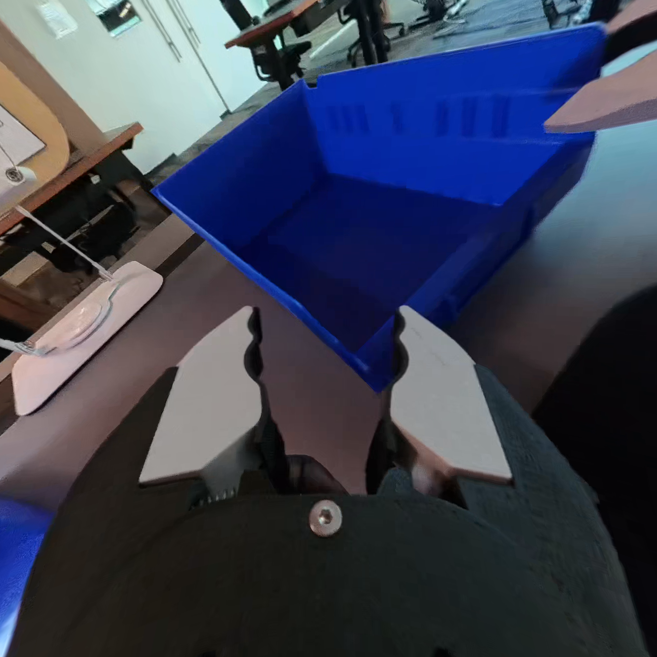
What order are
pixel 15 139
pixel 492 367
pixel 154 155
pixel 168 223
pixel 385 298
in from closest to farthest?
pixel 492 367 → pixel 385 298 → pixel 15 139 → pixel 168 223 → pixel 154 155

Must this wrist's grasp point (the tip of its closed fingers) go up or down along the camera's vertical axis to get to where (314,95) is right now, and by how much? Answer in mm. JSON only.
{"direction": "up", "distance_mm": 249}

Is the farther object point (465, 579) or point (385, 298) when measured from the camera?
point (385, 298)

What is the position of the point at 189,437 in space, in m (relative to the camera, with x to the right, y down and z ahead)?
(-0.034, 0.027, 0.068)

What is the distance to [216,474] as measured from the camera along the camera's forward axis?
62 millimetres

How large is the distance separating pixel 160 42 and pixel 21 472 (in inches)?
202.57

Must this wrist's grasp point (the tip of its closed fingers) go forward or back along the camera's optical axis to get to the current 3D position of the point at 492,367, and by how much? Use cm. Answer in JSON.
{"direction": "forward", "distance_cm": 2.1}

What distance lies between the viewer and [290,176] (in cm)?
34.9

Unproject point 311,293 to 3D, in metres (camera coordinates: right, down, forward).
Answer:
(-0.016, -0.033, 0.259)

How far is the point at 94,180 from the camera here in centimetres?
126.4

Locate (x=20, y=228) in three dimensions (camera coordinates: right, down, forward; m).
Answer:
(-1.373, -0.448, 1.230)

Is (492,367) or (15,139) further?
(15,139)

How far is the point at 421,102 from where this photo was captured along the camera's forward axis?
8.94 inches

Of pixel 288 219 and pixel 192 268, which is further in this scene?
pixel 192 268

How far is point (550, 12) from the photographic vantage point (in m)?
1.52

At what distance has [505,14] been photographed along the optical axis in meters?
2.35

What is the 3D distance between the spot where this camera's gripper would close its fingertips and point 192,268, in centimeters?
30.4

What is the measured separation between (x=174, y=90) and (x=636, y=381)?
522.9cm

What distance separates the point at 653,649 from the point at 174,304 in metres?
0.41

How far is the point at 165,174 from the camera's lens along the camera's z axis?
363.1cm

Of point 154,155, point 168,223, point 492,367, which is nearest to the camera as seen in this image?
point 492,367

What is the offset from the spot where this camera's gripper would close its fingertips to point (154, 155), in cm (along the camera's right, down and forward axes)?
(-236.1, -234.8, 360.6)

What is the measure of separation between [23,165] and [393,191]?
38.8 cm

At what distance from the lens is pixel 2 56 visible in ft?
9.98

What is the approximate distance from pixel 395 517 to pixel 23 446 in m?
0.42

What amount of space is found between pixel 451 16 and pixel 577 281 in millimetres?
4225

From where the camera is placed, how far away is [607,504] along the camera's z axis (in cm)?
10.4
